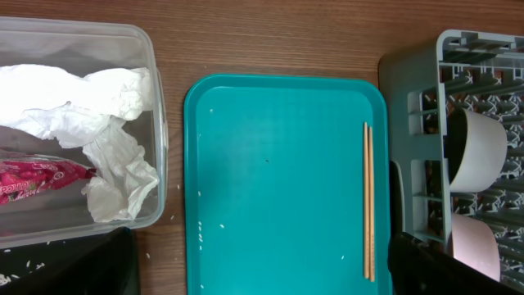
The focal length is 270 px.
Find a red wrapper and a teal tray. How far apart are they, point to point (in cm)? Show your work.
Red wrapper: pixel (33, 173), depth ≈ 24.2 cm
Teal tray: pixel (273, 136), depth ≈ 38.3 cm
Difference in the image plane ≈ 23.0 cm
Depth difference = 38.3 − 24.2 = 14.1 cm
Straight-line distance = √(difference in the image plane² + depth difference²) = √(23.0² + 14.1²) = 27.0 cm
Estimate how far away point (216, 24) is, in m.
0.370
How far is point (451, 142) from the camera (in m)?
0.336
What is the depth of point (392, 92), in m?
0.408
